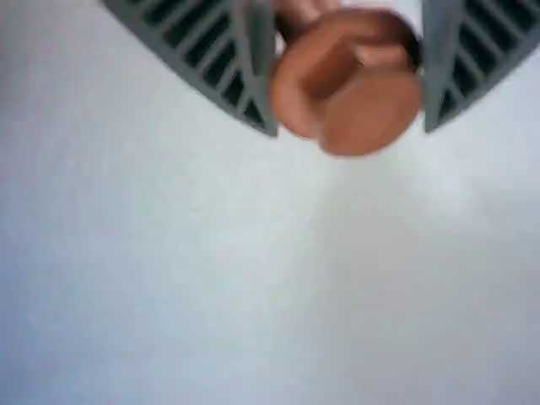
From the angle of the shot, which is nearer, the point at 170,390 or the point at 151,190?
the point at 151,190

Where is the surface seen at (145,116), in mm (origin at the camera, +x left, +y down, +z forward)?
(45, -31, 138)

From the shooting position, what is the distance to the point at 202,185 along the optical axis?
0.499 ft

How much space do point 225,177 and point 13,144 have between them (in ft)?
0.27

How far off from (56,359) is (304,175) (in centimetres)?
17.5

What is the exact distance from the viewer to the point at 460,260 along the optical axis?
0.550ft

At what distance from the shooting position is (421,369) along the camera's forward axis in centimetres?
20.7

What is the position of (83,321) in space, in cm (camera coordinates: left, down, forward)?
(9.5, 6.1, 19.5)

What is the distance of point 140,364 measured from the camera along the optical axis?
21.1 centimetres

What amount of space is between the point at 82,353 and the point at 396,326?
0.17 metres

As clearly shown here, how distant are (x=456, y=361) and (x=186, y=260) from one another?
0.15m

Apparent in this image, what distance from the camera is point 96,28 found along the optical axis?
0.402 feet

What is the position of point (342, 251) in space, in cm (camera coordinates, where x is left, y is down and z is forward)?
(-3.2, 2.2, 16.7)

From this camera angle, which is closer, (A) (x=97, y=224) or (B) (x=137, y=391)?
(A) (x=97, y=224)

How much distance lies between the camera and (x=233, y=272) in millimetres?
175

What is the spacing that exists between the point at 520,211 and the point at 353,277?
0.07 meters

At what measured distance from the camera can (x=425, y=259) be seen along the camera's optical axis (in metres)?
0.17

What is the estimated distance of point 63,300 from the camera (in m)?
0.19

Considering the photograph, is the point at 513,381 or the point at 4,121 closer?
the point at 4,121

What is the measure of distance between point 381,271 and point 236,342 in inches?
3.35

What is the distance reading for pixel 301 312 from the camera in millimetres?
188
